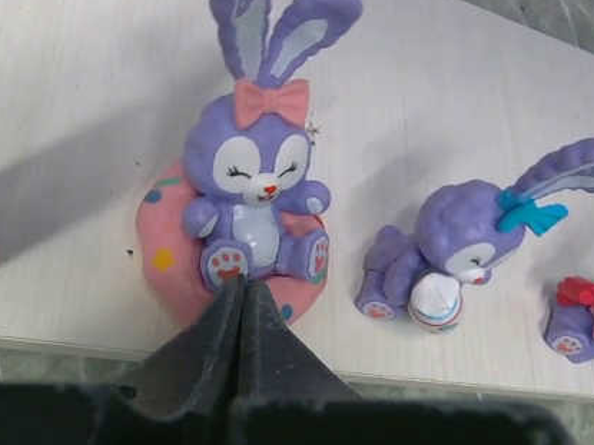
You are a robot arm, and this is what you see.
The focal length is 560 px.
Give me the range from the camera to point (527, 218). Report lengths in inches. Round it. 7 inches
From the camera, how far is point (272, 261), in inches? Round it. 6 inches
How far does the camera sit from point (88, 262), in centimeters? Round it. 16 centimeters
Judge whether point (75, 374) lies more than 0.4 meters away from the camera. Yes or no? No
